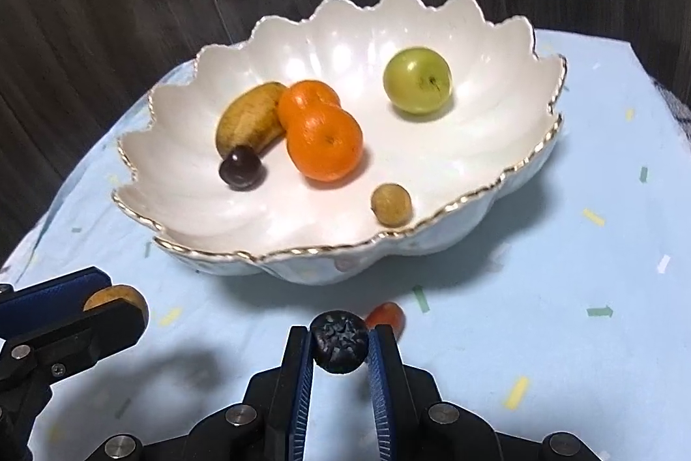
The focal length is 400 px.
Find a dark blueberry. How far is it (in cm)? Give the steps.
Position in the image: (338, 334)
Edge pixels: (338, 310), (338, 373)
Apparent size = 373 − 310 = 63 px
Actual size ≈ 2.0 cm
Distance from the camera = focal length × actual size ÷ apparent size = 400 × 2.0 ÷ 63 = 12.7 cm
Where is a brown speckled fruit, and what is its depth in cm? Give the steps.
Position in the image: (392, 205)
Edge pixels: (371, 205), (411, 205)
Apparent size = 411 − 371 = 40 px
Actual size ≈ 2.1 cm
Distance from the camera = focal length × actual size ÷ apparent size = 400 × 2.1 ÷ 40 = 21.0 cm
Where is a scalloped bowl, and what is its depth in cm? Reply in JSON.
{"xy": [298, 231], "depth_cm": 23.4}
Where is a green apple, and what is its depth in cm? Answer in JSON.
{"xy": [418, 78], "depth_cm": 25.0}
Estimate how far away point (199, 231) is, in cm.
23.0
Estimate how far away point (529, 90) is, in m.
0.21
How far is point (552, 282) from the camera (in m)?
0.18
